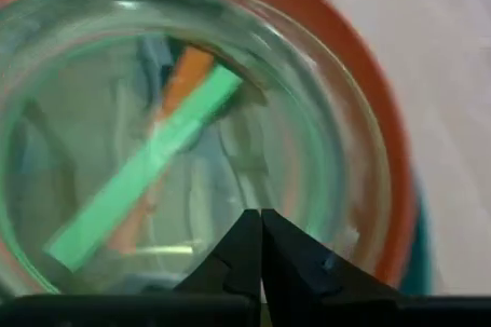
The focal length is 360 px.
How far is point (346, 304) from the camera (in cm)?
4.9
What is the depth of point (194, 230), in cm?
14.1
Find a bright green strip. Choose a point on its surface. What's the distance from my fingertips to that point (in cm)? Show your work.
Where the fingertips would meet: pixel (256, 223), depth: about 10.9 cm
Bright green strip: pixel (74, 243), depth: about 12.6 cm
Ahead = object depth - fingertip depth = 12.6 - 10.9 = 1.7 cm
Right of the fingertips: about -6.3 cm
Down from the fingertips: about 1.0 cm
Distance = sqrt(ahead^2 + right^2 + down^2) = sqrt(1.7^2 + (-6.3)^2 + 1.0^2) = 6.6 cm
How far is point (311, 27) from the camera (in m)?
0.153
